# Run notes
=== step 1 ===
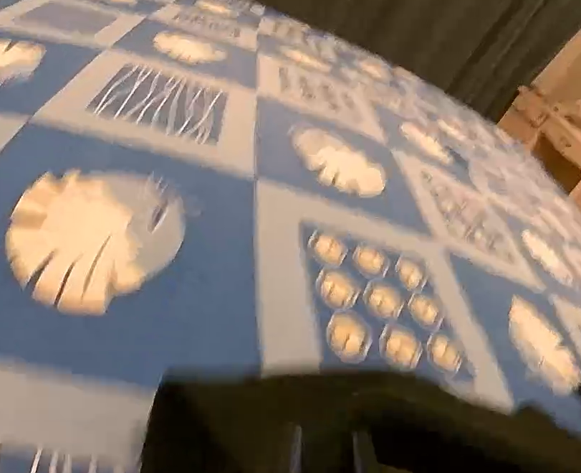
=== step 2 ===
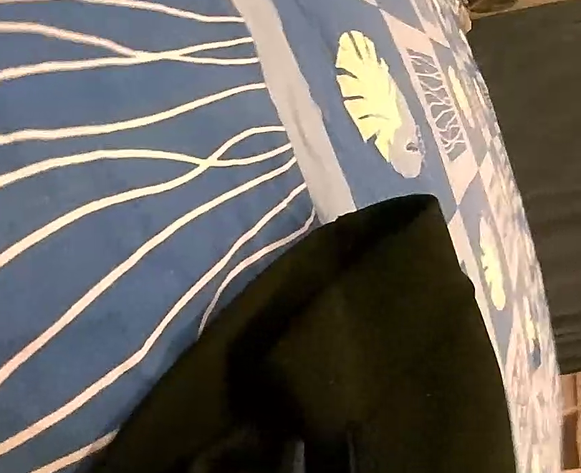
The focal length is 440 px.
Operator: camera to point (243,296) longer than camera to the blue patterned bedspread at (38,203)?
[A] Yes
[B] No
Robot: [A]
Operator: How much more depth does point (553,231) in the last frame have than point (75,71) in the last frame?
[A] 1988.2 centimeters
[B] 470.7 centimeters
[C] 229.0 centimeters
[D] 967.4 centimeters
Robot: [C]
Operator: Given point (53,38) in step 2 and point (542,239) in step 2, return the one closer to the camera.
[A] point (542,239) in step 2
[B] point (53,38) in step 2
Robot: [B]
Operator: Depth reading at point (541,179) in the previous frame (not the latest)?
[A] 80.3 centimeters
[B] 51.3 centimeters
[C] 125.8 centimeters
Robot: [C]
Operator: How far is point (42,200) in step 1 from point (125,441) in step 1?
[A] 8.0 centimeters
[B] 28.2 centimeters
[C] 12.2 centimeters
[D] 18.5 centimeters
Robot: [D]
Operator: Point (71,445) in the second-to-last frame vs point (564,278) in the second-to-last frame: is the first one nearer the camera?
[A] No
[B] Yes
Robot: [B]
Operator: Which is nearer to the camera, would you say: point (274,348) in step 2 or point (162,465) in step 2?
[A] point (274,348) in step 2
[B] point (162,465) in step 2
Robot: [B]
